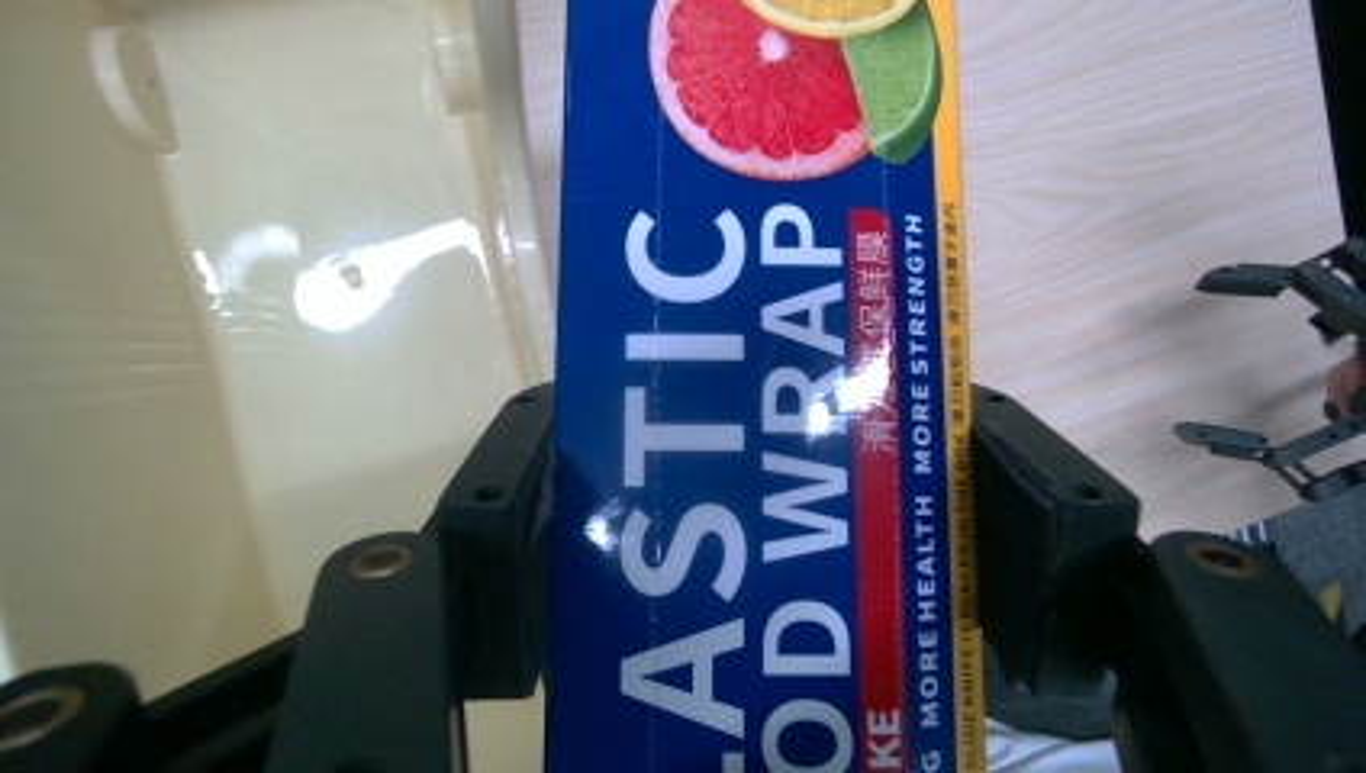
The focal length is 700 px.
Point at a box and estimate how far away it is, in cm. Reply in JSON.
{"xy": [765, 636], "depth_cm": 8.2}
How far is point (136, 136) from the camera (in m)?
0.30
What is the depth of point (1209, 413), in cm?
46.6
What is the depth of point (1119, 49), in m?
0.44
